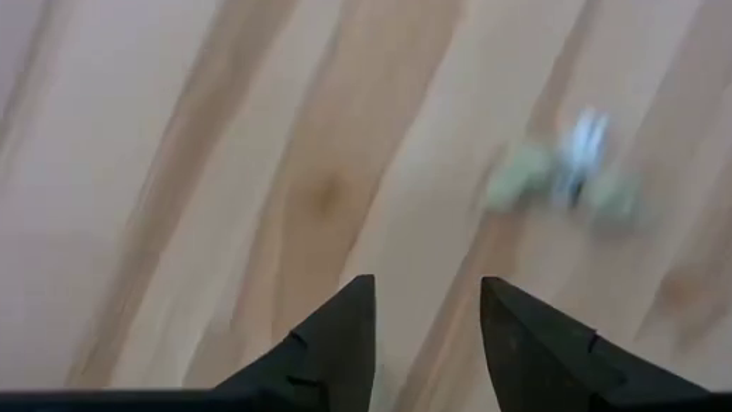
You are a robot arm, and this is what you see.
What distance separates the point at (497,348) from the camera? Give it in millimetres. Just the number.
91

Give the depth of the point at (580,186) relative to the camera. Give it in millimetres. Just the number.
182

Tell me which of the point at (666,374) and the point at (456,200) sits nearer to the lens.
point at (666,374)

Could you check if the point at (580,152) is closer to the camera than 80 mm?
No.

For this image, determine the depth of the point at (537,130). Give it in millimetres. Just the number.
188

How far is the point at (580,186) from the point at (456,200)? Give it in millimetres. Just the number.
51

